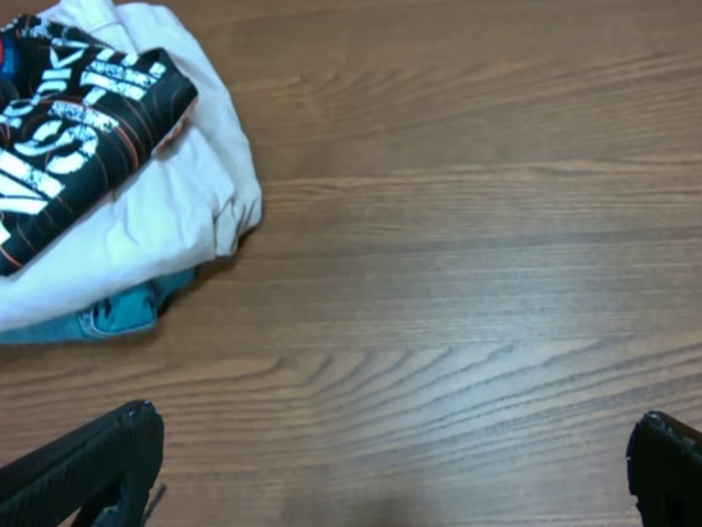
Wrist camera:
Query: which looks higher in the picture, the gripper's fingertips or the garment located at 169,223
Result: the garment located at 169,223
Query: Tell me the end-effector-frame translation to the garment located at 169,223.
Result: 16.4 cm to the left, then 6.3 cm down, then 25.6 cm forward
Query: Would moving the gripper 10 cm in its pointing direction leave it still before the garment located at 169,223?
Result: yes
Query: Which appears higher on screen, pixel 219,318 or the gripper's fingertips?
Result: pixel 219,318
